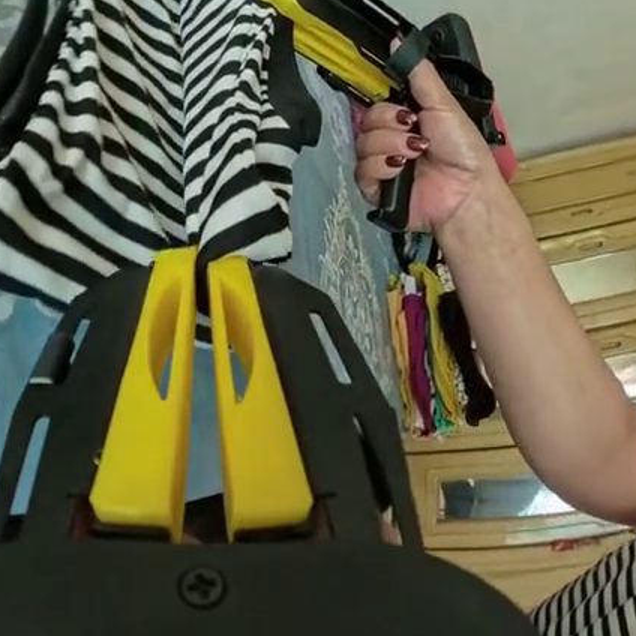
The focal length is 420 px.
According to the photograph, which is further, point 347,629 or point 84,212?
point 84,212

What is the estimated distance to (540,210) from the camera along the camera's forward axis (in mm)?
1431

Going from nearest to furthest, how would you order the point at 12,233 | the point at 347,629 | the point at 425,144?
1. the point at 347,629
2. the point at 12,233
3. the point at 425,144

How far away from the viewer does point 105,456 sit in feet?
0.216

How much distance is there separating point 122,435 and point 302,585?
0.040 m

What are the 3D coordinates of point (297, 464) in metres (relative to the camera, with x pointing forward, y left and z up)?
(0.074, 0.003, -0.026)

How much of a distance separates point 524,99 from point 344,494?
148.7 centimetres

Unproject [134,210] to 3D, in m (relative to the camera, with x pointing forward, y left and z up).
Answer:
(0.181, 0.085, 0.050)

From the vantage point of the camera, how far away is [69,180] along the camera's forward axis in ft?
0.485

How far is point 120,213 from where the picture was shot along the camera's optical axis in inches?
6.87

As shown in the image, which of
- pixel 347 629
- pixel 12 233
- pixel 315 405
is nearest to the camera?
pixel 347 629

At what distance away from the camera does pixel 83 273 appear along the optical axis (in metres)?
0.155

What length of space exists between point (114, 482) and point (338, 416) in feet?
0.141

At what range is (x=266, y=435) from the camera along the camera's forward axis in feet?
0.253

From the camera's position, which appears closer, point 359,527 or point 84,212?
point 359,527

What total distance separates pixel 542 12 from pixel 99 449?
132.9cm

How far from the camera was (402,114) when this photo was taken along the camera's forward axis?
10.19 inches

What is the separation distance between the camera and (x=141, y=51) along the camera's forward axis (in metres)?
0.211

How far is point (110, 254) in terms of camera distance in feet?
0.558

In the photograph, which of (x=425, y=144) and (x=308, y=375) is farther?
(x=425, y=144)

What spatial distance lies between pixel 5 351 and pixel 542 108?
156.6 cm

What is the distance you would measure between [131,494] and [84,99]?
0.170 meters

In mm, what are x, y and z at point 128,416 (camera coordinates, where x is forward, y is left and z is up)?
(73, 34, -19)
